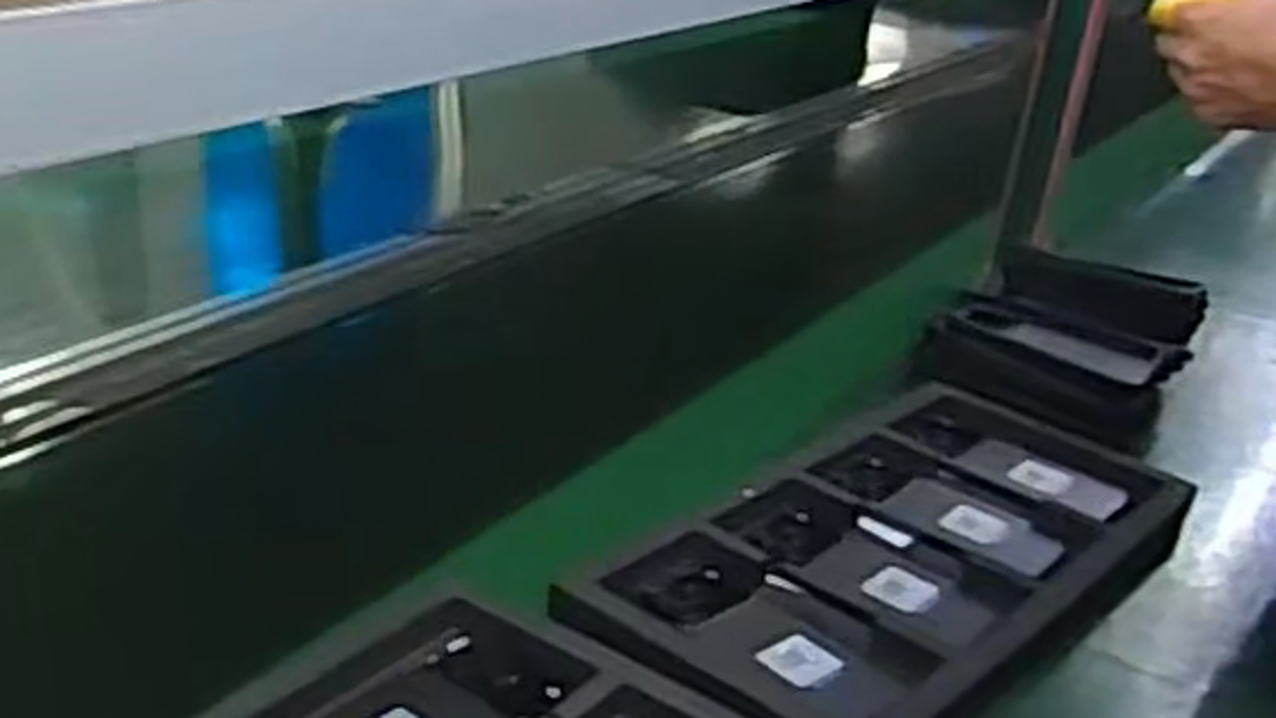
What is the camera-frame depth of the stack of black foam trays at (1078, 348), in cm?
132.0
